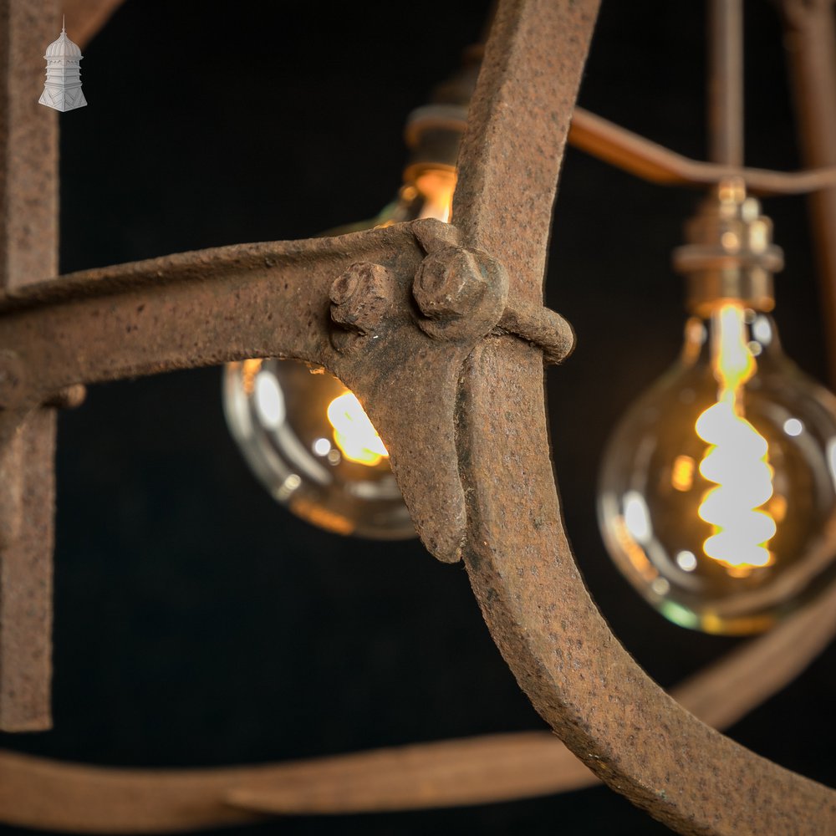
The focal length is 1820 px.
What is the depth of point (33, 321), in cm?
55.9
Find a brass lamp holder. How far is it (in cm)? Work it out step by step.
Pixel: (728, 252)
Edges: (726, 299), (731, 179)
Size in the image = sqrt((731 - 726)**2 + (299 - 179)**2) = 120 px
Actual size ~ 5.1 cm
Distance = focal length * actual size / size in the image = 1820 * 5.1 / 120 = 77.3 cm
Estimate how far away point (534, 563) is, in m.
0.472
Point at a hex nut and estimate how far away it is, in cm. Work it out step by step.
Pixel: (449, 283)
Edges: (423, 313), (474, 254)
Size in the image = sqrt((474 - 423)**2 + (313 - 254)**2) = 78 px
Actual size ~ 2.0 cm
Distance = focal length * actual size / size in the image = 1820 * 2.0 / 78 = 46.7 cm
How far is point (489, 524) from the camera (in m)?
0.462
